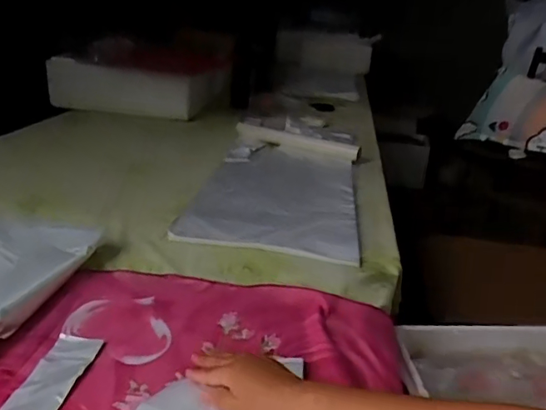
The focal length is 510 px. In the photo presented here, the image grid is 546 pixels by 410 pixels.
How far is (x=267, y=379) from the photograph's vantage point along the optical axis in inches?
18.85

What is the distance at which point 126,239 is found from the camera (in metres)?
0.772

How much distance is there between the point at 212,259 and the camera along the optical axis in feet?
2.451

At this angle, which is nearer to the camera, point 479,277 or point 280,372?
point 280,372

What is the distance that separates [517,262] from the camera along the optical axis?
127.2 centimetres

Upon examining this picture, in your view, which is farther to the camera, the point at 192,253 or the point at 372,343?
the point at 192,253

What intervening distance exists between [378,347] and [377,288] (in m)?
0.162

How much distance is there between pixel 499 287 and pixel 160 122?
3.100 feet

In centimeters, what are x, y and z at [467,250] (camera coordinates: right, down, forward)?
(48.5, 11.3, 128.0)

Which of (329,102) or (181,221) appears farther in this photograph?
(329,102)

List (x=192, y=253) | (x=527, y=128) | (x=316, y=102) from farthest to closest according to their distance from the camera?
(x=527, y=128) > (x=316, y=102) > (x=192, y=253)

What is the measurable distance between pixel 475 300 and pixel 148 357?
102.7 centimetres

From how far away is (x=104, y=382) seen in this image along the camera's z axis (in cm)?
53.0

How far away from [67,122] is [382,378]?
855 mm

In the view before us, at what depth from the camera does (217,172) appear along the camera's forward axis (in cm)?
103.4

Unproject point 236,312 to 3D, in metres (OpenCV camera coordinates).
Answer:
(-0.045, 0.134, 0.642)

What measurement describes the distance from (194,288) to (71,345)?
167 mm

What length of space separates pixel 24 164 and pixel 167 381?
0.604 m

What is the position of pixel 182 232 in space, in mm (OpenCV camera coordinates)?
(-141, 42, 798)

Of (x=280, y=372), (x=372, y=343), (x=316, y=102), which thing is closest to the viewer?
(x=280, y=372)

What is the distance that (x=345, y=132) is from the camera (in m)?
1.450

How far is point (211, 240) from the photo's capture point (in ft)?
2.591

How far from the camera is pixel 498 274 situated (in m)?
1.294
